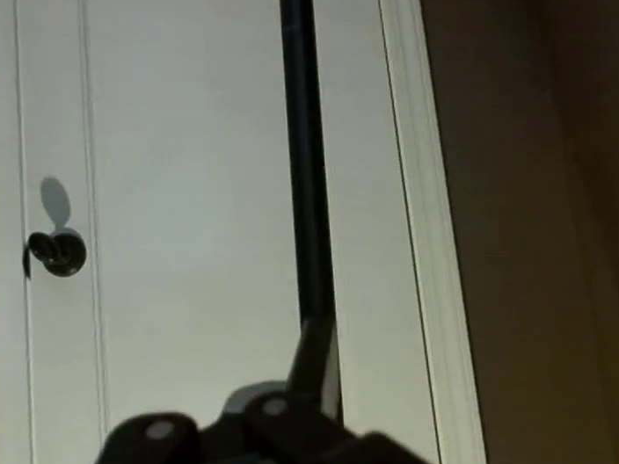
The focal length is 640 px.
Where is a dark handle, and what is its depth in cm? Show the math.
Pixel: (55, 250)
Edges: (57, 232), (57, 276)
Apparent size = 276 - 232 = 44 px
Actual size ≈ 6.8 cm
Distance from the camera = focal length × actual size / apparent size = 640 × 6.8 / 44 = 98.9 cm
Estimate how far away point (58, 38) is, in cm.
105.7
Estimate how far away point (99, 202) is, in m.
1.006
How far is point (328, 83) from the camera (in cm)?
101.1
